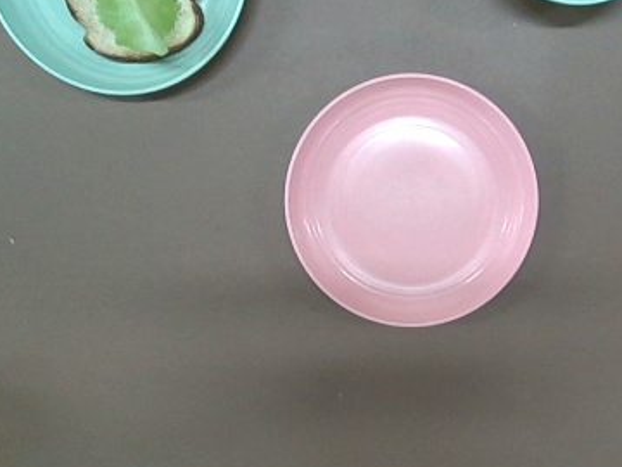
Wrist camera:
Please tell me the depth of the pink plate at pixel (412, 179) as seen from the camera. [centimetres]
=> 53.4 centimetres
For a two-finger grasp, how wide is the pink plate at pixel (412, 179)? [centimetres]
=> 19.5 centimetres
